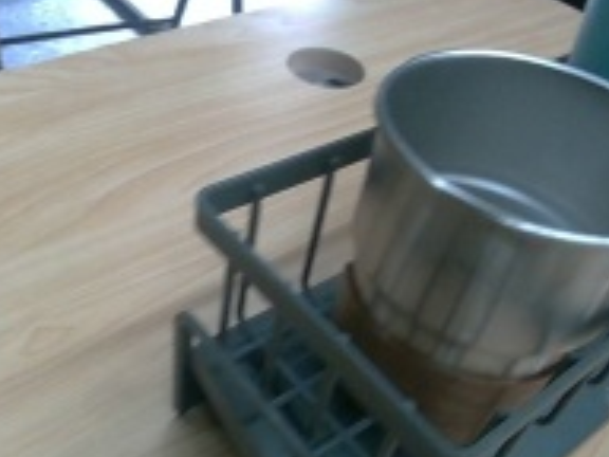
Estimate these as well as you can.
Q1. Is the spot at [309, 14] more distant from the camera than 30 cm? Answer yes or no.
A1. Yes.

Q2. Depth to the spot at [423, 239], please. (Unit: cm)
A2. 15.6 cm from the camera.

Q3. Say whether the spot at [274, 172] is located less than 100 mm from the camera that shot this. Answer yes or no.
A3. No.

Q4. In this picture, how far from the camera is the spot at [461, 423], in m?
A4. Somewhere near 0.189 m.

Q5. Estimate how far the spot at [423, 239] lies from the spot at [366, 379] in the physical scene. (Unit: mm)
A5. They're about 34 mm apart.

